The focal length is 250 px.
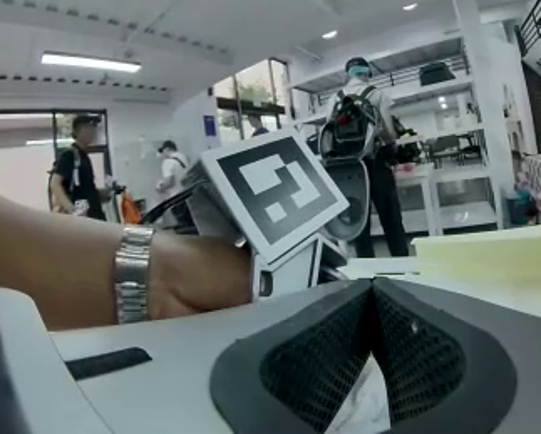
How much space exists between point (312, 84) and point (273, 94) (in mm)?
4139

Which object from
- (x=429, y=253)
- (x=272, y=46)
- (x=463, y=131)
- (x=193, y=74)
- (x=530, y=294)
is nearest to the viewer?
(x=530, y=294)

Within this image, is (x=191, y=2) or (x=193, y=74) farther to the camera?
(x=193, y=74)

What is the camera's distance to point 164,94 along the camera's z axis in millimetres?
4862

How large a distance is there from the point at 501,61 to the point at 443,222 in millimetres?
3682

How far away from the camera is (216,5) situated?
2359 millimetres

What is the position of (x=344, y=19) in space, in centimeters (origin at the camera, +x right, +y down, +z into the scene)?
(71.1, -235.7, 237.3)

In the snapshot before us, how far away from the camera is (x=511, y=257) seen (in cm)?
18.1

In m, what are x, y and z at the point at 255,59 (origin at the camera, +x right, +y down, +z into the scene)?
(-0.363, -2.247, 3.387)

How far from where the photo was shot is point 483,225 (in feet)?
5.89

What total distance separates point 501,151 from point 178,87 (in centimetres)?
537.0

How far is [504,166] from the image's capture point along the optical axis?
1598 millimetres

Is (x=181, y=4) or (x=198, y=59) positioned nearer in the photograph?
(x=181, y=4)

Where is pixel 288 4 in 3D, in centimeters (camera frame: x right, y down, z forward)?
(1.5, -243.7, 237.9)

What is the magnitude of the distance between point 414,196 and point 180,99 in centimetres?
460.2

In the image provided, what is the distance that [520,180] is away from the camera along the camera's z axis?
152.4 cm

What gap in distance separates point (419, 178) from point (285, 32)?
9.197ft

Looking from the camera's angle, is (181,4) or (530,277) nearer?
(530,277)

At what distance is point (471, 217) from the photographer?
5.967 feet

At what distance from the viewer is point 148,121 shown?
4769mm

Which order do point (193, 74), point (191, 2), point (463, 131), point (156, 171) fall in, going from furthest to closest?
1. point (156, 171)
2. point (193, 74)
3. point (191, 2)
4. point (463, 131)

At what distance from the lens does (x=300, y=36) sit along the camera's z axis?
282.3cm

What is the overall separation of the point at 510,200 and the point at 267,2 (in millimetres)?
3376
